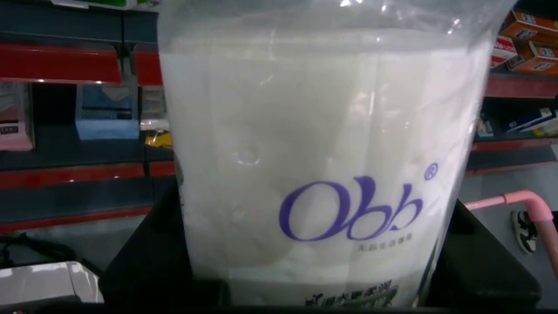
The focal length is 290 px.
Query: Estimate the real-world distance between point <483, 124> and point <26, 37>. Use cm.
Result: 131.9cm
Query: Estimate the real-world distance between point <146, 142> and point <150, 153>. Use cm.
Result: 2.8cm
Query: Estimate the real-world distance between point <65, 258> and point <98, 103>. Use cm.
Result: 59.8cm
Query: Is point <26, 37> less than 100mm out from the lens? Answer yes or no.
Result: no
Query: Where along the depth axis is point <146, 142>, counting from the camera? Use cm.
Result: 67.4cm
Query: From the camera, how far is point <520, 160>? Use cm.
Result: 165.2cm
